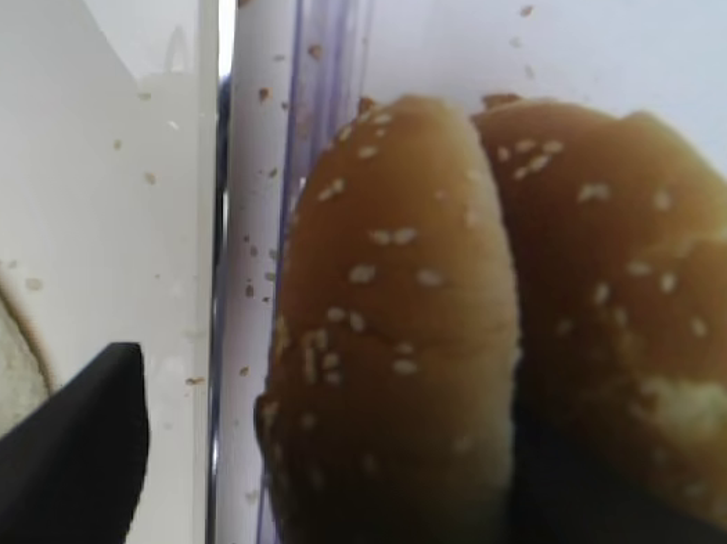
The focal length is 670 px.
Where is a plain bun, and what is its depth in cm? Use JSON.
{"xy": [614, 209], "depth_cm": 9.3}
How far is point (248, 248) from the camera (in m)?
0.174
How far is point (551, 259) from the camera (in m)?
0.097
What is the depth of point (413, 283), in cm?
8.9
